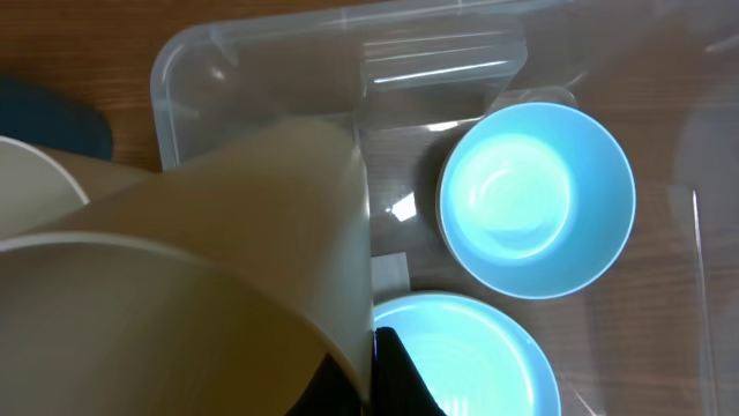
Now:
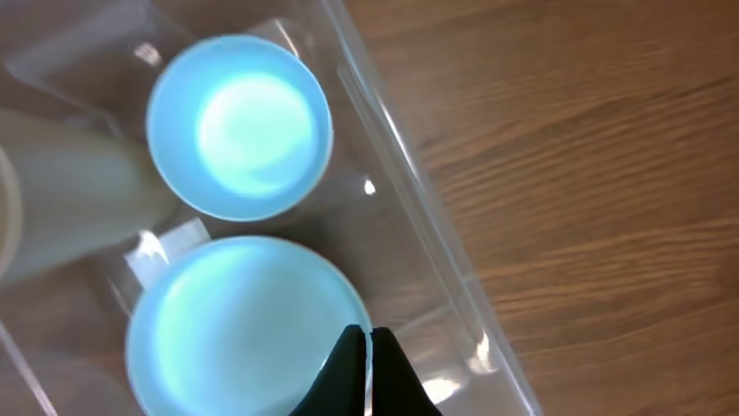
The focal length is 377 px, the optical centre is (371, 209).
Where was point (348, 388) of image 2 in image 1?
on the gripper
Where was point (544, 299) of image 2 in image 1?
out of view
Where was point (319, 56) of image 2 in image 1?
hidden
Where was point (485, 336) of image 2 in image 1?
out of view
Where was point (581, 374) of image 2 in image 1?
out of view
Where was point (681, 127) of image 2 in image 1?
out of view
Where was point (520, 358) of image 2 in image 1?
out of view
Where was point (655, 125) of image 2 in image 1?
out of view
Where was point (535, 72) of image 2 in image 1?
out of view
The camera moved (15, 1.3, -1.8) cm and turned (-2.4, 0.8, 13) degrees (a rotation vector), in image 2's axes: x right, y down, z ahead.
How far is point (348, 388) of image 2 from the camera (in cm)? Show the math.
In image 1: it moves with the camera, so can't triangulate
Estimated depth ≈ 6.4 cm
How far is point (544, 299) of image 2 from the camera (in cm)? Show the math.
In image 1: out of view, so can't triangulate
Estimated depth ≈ 33.6 cm
